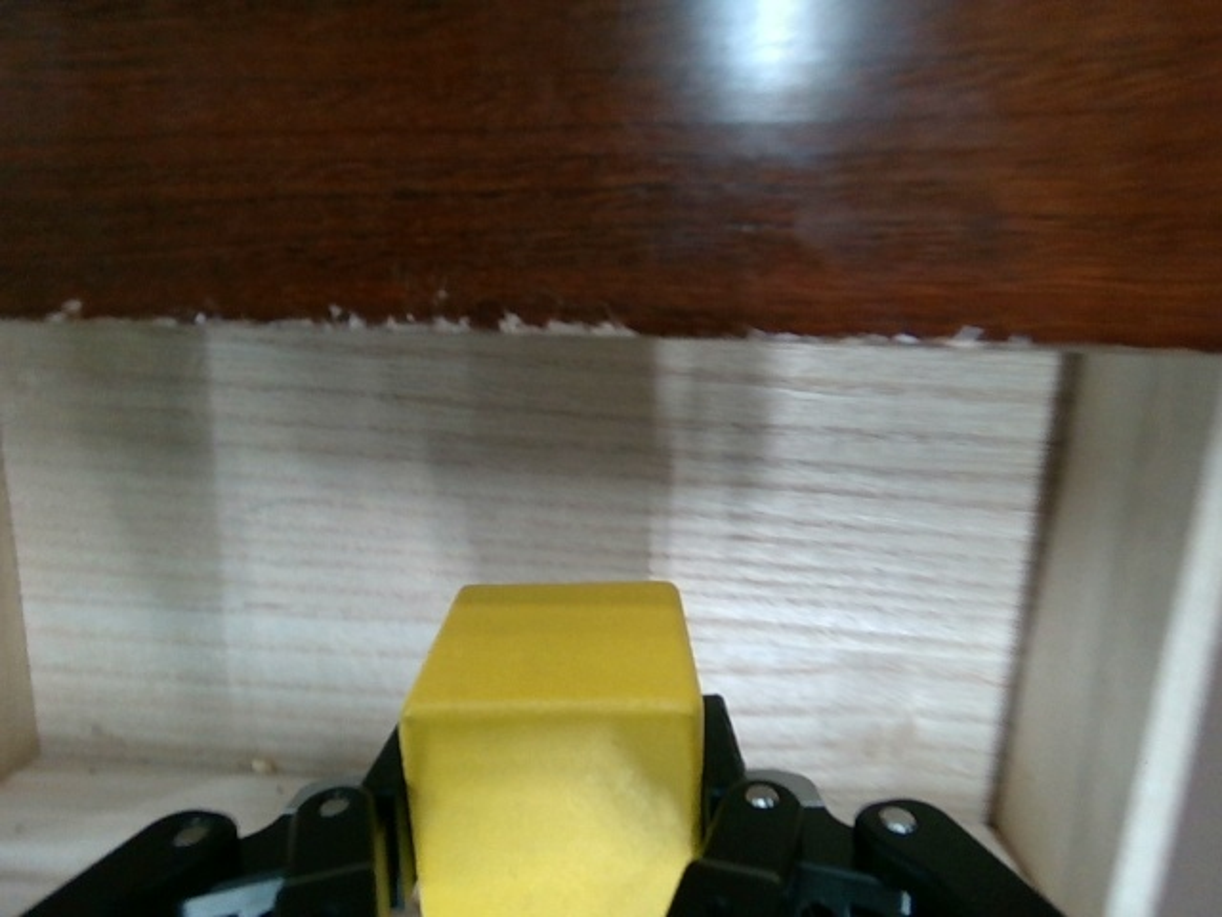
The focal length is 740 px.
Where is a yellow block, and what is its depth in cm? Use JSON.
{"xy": [554, 740], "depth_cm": 12.4}
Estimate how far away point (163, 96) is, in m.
0.116
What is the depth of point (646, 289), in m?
0.115
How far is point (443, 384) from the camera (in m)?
0.209
